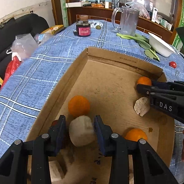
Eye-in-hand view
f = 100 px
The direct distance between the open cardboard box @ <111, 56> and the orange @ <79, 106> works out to 14.7 cm.
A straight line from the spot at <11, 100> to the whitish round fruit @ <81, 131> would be 16.8 cm long.
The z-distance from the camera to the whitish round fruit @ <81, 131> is 10.3 cm.
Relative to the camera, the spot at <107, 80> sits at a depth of 19.9 cm.
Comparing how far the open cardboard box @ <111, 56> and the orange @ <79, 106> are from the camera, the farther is the open cardboard box.
